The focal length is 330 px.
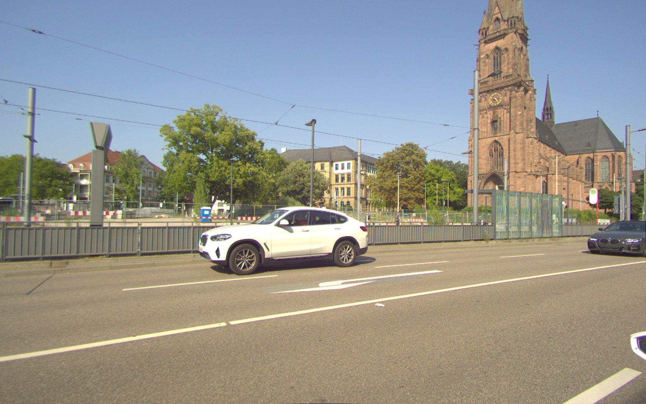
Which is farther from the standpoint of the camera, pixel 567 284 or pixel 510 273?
pixel 510 273

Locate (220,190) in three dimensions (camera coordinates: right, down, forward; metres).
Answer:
(-21.11, -2.81, 66.70)

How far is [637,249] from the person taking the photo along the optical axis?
515 inches

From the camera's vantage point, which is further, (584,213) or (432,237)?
(584,213)

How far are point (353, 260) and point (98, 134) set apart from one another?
782 cm

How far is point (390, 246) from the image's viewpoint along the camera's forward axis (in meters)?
13.7

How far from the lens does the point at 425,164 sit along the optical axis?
78283mm

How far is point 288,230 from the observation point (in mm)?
8363

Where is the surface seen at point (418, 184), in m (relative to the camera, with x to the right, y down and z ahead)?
(22.04, -4.60, 78.58)

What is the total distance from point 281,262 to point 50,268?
558 centimetres

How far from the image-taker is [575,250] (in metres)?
14.3

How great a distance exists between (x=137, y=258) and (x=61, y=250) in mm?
1746

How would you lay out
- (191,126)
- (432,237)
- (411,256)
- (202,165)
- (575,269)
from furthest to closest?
(202,165), (191,126), (432,237), (411,256), (575,269)

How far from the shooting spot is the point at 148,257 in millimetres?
9446

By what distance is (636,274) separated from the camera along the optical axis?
321 inches

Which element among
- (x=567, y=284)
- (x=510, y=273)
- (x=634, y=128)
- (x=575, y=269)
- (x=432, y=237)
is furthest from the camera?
(x=634, y=128)

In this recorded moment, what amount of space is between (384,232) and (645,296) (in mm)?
8783

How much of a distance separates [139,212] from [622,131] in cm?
7568

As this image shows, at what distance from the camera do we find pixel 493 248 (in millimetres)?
14873

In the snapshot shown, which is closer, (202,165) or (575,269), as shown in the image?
(575,269)

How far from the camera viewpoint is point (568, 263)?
9.78 m

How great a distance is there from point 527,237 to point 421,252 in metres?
10.9

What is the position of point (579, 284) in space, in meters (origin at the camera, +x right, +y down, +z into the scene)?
(5.34, 1.61, 6.96)
